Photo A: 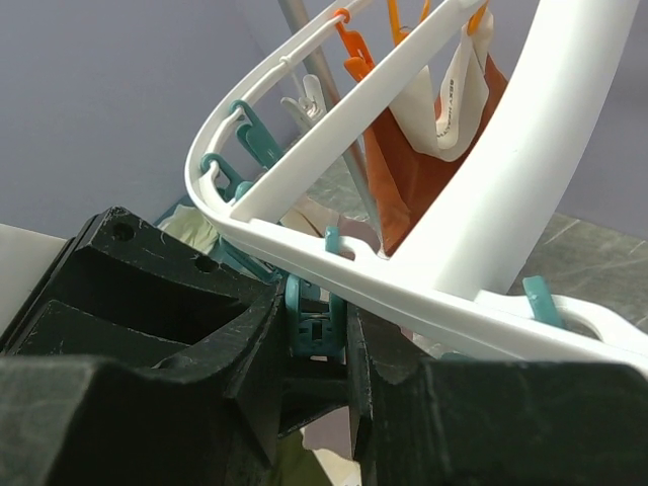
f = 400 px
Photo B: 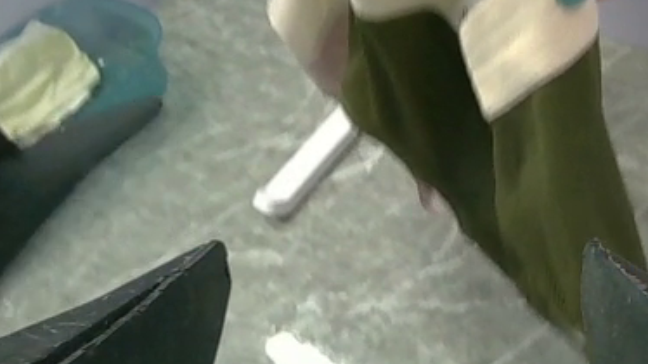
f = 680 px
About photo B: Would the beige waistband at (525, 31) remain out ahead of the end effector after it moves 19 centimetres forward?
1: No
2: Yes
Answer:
1
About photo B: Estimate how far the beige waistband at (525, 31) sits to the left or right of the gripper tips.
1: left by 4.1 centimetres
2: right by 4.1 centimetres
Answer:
2
